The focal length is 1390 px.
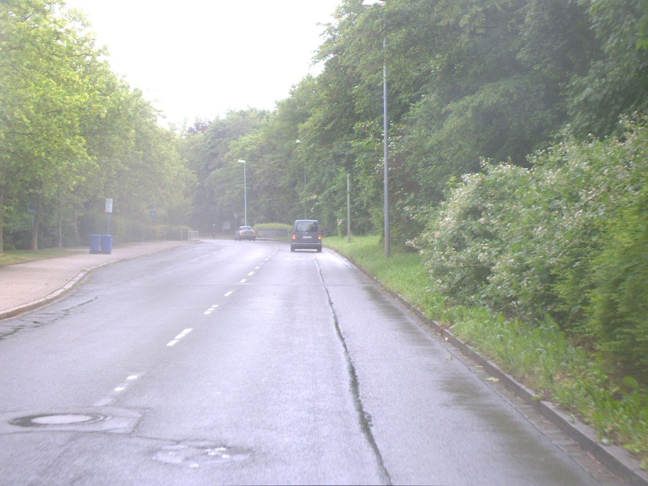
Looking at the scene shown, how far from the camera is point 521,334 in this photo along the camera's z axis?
49.5 ft

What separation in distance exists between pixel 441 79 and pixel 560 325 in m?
28.9

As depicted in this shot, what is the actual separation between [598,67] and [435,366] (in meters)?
22.0

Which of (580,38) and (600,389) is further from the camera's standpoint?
(580,38)

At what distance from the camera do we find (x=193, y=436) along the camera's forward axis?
9.80 meters

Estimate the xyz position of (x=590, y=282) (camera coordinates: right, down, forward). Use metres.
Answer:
(2.61, 0.38, 13.60)

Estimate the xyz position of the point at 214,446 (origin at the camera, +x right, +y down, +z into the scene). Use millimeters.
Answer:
(-759, 1400, 9625)

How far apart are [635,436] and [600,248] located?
15.7 feet

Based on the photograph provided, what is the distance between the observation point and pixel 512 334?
50.3 ft

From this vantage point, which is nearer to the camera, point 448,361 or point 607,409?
point 607,409

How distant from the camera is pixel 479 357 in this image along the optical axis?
52.3ft

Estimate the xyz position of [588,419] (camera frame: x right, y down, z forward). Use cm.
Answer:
(192, 127, 1008)

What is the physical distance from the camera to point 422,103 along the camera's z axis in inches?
2044

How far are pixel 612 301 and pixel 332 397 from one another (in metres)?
2.65

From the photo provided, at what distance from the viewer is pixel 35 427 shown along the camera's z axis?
10.4 m

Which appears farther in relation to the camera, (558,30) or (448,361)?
(558,30)

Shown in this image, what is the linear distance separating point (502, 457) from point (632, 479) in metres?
1.16

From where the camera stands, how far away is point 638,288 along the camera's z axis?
32.5ft

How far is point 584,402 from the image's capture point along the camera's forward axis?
1050 centimetres

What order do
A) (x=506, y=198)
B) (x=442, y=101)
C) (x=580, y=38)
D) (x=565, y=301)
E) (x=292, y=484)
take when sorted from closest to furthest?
(x=292, y=484)
(x=565, y=301)
(x=506, y=198)
(x=580, y=38)
(x=442, y=101)

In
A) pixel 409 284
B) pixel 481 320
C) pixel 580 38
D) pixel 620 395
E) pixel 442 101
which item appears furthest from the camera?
pixel 442 101

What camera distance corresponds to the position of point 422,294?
25.2 metres

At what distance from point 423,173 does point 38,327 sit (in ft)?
92.3
